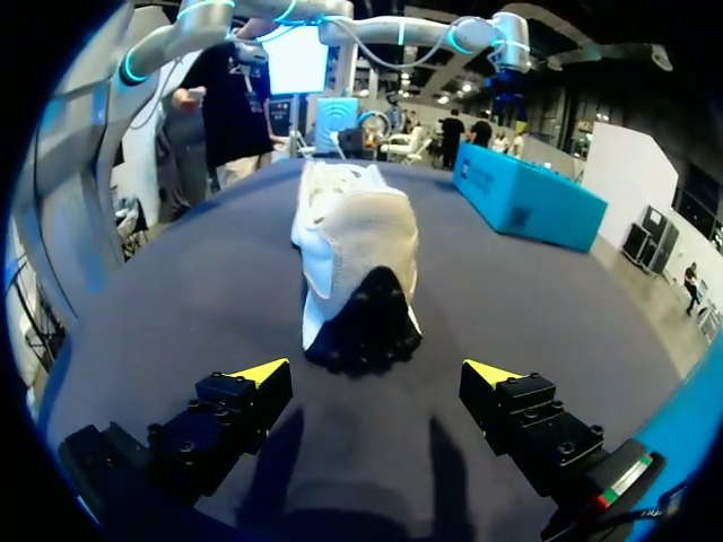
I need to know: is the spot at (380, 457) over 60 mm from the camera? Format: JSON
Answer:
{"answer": true}
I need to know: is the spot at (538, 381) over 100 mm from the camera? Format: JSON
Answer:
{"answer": false}
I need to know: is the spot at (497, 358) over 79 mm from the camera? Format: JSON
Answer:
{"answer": true}
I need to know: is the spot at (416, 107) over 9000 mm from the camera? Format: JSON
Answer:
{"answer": false}
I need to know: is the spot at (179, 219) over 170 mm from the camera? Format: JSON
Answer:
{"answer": true}
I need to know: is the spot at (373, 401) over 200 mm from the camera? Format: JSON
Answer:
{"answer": false}
